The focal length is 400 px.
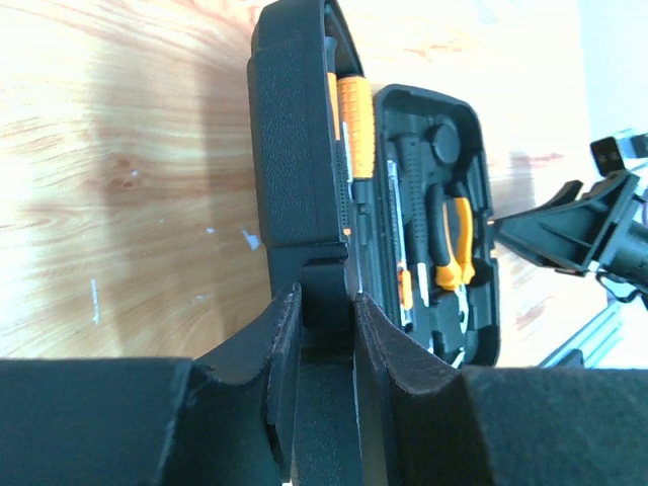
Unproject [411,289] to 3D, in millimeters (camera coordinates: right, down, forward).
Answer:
(63, 33, 306)

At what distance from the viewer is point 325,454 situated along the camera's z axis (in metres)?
0.148

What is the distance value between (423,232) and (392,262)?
0.154 feet

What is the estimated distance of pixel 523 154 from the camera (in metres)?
0.485

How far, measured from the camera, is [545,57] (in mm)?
532

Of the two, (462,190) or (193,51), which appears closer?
(193,51)

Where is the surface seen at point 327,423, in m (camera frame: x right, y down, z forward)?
(-0.001, 0.066, 0.146)

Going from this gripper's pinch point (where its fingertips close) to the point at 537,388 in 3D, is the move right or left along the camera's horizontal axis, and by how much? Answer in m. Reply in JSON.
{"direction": "right", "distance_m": 0.018}

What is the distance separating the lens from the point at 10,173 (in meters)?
0.177

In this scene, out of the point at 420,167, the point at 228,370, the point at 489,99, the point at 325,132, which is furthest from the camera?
the point at 489,99

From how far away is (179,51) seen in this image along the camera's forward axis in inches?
8.90

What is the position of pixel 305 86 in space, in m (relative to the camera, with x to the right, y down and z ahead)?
(-0.009, -0.056, 0.139)

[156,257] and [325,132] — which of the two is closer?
[325,132]

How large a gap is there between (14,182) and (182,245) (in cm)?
8.1

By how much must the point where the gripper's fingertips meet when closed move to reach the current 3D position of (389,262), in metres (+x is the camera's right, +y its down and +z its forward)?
(0.043, -0.007, 0.137)

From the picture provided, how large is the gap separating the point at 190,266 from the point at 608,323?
70.5cm

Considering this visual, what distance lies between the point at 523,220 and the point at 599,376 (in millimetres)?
372

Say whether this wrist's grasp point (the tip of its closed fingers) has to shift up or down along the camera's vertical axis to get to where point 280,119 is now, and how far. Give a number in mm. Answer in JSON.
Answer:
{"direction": "up", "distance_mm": 64}

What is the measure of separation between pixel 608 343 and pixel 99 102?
0.776 meters

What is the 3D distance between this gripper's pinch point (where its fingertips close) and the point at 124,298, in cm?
12.1

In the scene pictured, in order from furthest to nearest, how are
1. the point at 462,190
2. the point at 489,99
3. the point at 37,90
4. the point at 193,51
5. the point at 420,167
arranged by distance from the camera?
the point at 489,99, the point at 462,190, the point at 420,167, the point at 193,51, the point at 37,90

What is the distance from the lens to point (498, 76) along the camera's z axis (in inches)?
17.79

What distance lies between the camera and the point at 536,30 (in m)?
0.516

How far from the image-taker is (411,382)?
6.3cm

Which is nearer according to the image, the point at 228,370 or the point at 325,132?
the point at 228,370

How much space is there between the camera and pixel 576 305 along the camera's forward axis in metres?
0.577

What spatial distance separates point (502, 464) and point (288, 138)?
12.6 cm
